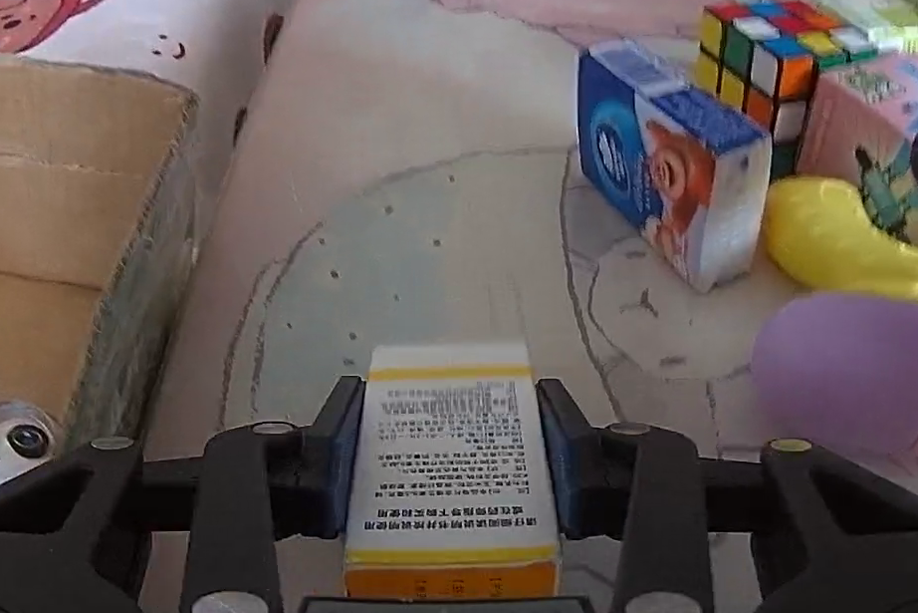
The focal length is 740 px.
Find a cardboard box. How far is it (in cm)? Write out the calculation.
Pixel: (451, 499)
Opposite edges: (354, 470), (548, 470)
Size in the image = 548 - 354 = 194 px
True size ≈ 2.8 cm
Depth = focal length × true size / size in the image = 740 × 2.8 / 194 = 10.7 cm
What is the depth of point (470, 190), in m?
0.232
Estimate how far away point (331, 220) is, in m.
0.222
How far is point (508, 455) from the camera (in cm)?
10.4
